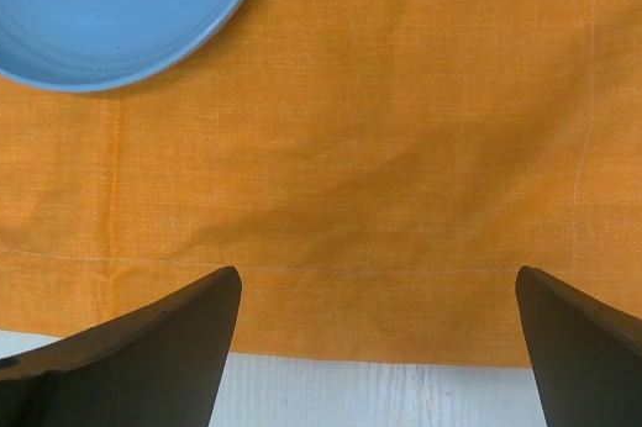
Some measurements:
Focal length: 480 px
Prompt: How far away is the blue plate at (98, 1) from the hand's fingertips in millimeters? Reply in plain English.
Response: Around 215 millimetres, I'd say.

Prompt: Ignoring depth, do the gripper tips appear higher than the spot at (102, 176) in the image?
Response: No.

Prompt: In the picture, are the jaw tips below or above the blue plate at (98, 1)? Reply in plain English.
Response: The jaw tips appear below the blue plate at (98, 1) in the picture.

